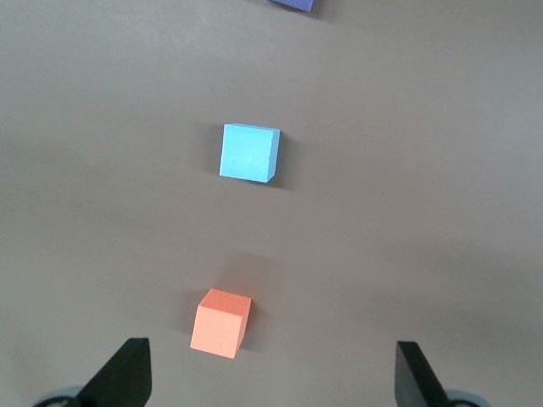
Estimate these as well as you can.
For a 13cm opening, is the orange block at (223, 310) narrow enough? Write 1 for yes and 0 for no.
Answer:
1
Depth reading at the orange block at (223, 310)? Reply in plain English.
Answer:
The camera is 54.4cm from the orange block at (223, 310).
